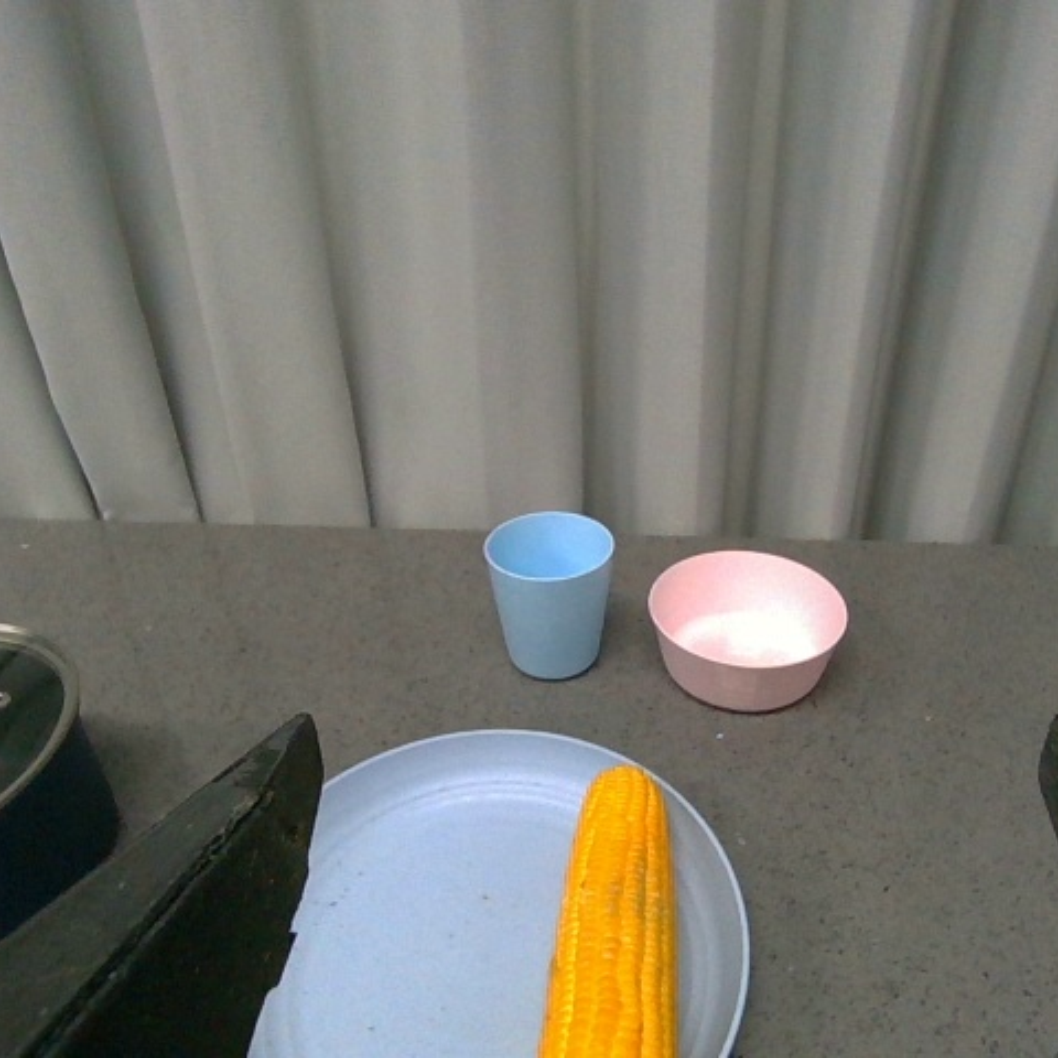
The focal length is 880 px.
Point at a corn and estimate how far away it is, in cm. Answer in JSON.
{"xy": [613, 1008], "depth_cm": 31.1}
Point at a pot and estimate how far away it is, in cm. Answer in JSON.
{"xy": [1, 805], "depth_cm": 35.7}
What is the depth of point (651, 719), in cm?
51.9
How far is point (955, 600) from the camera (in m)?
0.624
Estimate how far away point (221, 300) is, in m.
0.617
